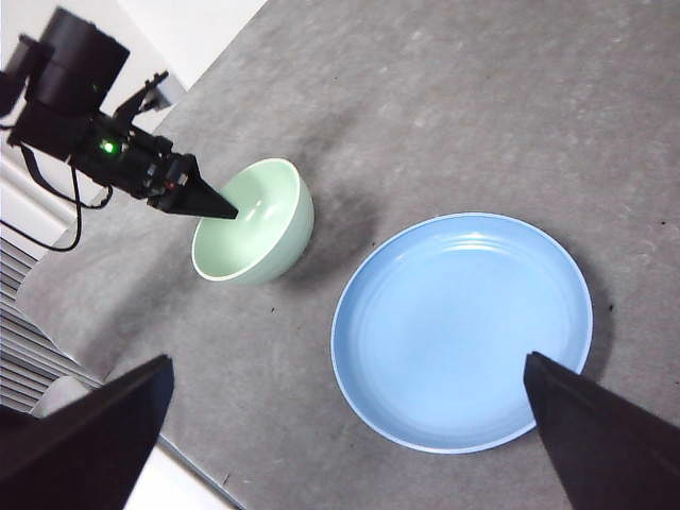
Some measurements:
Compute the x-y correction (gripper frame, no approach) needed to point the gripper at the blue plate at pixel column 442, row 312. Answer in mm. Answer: It's 77 mm right and 116 mm down.
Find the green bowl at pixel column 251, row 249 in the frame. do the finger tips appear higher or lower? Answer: In the frame, the finger tips appear lower than the green bowl at pixel column 251, row 249.
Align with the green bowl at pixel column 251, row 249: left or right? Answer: Hmm, left.
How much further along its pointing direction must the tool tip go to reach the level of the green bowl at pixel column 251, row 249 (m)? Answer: Roughly 0.385 m ahead of the tips.
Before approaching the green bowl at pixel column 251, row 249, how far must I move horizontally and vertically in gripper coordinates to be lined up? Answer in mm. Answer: It's 106 mm left and 113 mm down in the gripper's frame.
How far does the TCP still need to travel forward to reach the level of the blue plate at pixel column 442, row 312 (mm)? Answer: 246 mm or so.
